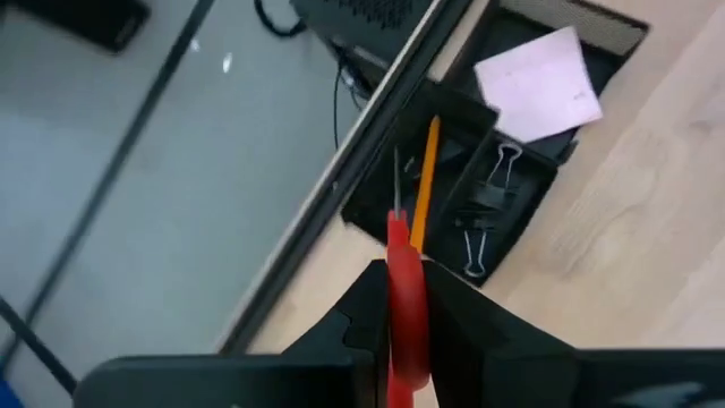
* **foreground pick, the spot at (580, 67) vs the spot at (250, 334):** The spot at (580, 67).
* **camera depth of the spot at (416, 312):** 3.4 inches.
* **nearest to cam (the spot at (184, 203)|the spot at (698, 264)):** The spot at (698, 264).
